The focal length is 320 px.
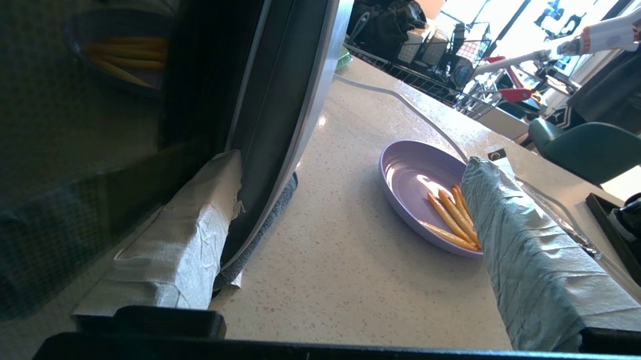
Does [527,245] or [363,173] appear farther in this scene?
[363,173]

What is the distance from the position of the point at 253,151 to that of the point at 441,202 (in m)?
0.352

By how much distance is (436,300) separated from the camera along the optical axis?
313mm

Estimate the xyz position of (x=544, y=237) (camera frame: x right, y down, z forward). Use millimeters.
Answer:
(61, 16, 88)

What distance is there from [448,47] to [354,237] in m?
1.014

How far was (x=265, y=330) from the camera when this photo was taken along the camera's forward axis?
232 mm

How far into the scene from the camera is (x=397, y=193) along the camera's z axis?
408mm

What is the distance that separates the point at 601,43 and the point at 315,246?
134.6 cm

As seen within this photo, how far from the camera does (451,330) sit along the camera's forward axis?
294mm

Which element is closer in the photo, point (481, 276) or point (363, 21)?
point (481, 276)

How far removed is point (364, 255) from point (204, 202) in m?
0.243

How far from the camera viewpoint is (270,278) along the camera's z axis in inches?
10.30

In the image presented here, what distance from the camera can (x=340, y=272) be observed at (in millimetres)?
293

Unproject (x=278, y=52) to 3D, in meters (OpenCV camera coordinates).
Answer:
(-0.016, -0.046, 0.118)

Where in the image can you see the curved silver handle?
(312, 113)

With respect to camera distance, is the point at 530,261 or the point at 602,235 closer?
the point at 530,261

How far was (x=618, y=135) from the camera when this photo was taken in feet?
4.961

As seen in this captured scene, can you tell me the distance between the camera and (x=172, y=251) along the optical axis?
79mm
